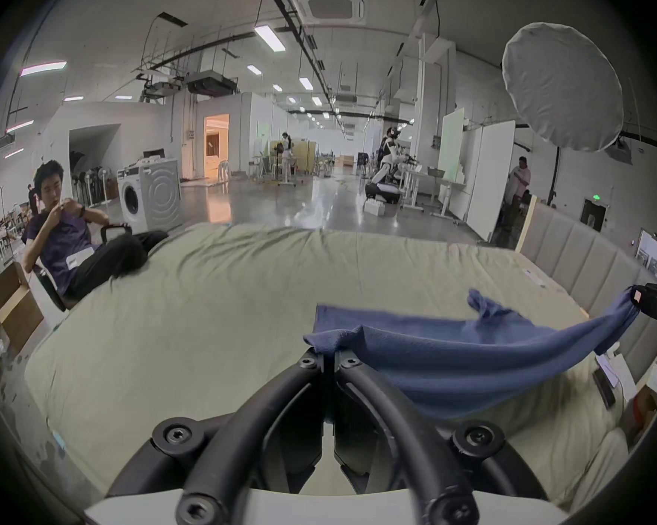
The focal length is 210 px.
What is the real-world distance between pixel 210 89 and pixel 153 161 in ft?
17.015

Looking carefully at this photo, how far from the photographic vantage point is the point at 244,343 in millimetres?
402

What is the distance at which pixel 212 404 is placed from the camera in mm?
272

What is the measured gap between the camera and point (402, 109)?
575.6 centimetres

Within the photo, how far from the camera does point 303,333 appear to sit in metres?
0.448

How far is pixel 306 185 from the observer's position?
17.121 ft

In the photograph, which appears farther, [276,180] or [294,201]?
[276,180]

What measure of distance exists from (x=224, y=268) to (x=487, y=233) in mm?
3167

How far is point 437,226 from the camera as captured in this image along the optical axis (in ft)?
9.920

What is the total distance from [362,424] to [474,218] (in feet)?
12.174

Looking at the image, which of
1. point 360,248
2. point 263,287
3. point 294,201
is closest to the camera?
point 263,287

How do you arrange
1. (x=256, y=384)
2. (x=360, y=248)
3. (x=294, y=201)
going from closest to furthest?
(x=256, y=384)
(x=360, y=248)
(x=294, y=201)

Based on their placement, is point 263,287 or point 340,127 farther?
point 340,127

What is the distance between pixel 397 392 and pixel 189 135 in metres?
8.141

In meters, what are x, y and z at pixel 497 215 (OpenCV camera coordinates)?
(2.233, -0.609, 2.185)

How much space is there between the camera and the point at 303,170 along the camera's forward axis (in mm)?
6622

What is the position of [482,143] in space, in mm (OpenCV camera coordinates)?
(2498, -1910, 2478)

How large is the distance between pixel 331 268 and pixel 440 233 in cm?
258.2

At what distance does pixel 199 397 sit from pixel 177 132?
7815 millimetres

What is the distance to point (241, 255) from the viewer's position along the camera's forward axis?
737 mm

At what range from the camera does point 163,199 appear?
1.869m

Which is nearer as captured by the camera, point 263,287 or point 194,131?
point 263,287

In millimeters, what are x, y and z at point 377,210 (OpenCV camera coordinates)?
(754, -791, 3131)
